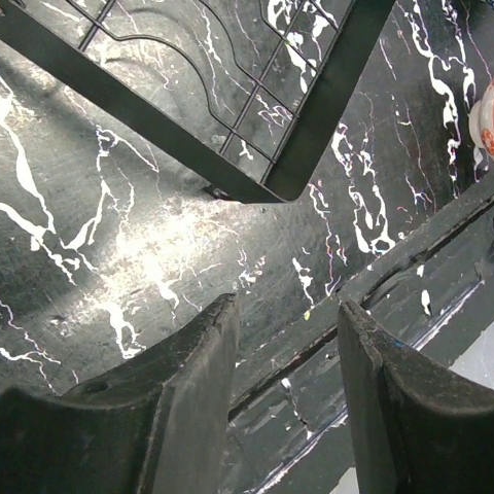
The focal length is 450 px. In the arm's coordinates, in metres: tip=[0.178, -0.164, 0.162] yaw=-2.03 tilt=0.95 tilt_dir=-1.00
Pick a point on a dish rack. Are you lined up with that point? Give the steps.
Dish rack: pixel (254, 160)
Spot straight below the gripper: (144, 260)
Gap right in the image ~ 0.078 m
Gap up in the image ~ 0.064 m
Image right, in the arm's axes = (cos(yaw), sin(yaw)) = (cos(-2.03), sin(-2.03)) = (-0.443, -0.896)
Image up, in the arm's axes = (-sin(yaw), cos(yaw)) = (0.896, -0.443)
Move = gap right * image right + gap up * image up = 0.078 * (-0.443, -0.896) + 0.064 * (0.896, -0.443) = (0.023, -0.098) m
Target = tip + move = (0.178, -0.164) + (0.023, -0.098) = (0.201, -0.262) m
Length of the move = sqrt(0.023**2 + (-0.098)**2) = 0.101 m
Lined up (within 0.02 m)? 0.101 >= 0.02, so no
